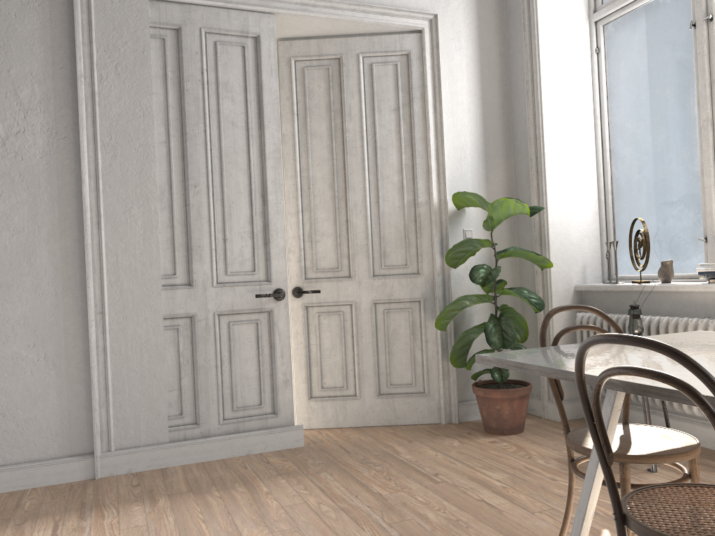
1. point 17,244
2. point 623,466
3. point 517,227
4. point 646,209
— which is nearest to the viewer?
point 623,466

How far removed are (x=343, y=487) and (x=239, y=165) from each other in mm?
2062

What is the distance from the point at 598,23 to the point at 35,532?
15.3 feet

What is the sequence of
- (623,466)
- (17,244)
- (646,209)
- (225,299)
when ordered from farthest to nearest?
(646,209) → (225,299) → (17,244) → (623,466)

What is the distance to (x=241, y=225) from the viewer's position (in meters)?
3.95

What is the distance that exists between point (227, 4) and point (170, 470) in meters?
2.87

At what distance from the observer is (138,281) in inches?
144

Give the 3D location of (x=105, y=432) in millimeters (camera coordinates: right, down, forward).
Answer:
(-1453, 919, 3575)

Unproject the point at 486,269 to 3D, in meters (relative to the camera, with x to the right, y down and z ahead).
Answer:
(0.84, -0.02, 4.02)

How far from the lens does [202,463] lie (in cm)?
373

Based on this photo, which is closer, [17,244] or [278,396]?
[17,244]

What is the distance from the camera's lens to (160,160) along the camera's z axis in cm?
377

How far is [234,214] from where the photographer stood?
3.93 metres

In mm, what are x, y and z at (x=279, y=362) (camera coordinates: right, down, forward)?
(-502, 576, 3994)

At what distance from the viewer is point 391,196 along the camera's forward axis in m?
4.45

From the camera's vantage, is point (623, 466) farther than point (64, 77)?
No

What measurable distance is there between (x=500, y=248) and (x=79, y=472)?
3154 mm

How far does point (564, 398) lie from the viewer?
4.36m

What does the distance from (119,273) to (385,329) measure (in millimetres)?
1831

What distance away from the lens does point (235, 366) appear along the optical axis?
391cm

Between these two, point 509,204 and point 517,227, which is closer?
point 509,204

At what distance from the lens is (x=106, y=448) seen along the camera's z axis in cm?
358

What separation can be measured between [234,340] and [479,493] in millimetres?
1766
